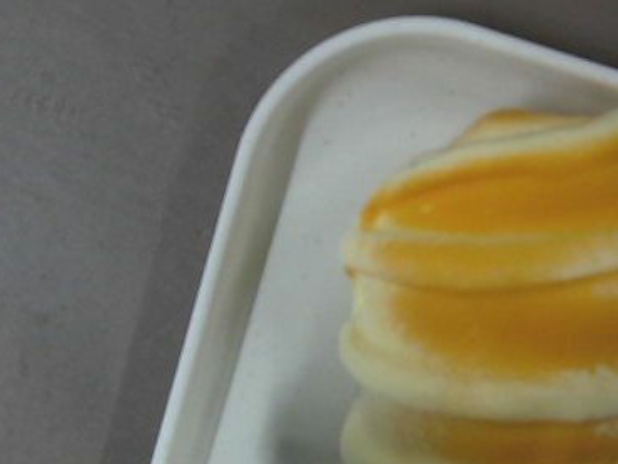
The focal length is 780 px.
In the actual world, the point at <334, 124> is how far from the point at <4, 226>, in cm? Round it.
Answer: Somewhere around 7 centimeters.
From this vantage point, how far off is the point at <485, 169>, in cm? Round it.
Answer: About 12 centimeters.
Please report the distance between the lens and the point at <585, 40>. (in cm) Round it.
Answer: Close to 15 centimeters.
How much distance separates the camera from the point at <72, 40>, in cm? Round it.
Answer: It's roughly 15 centimeters from the lens.
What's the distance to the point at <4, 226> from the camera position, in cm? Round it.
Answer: Estimated at 16 centimeters.
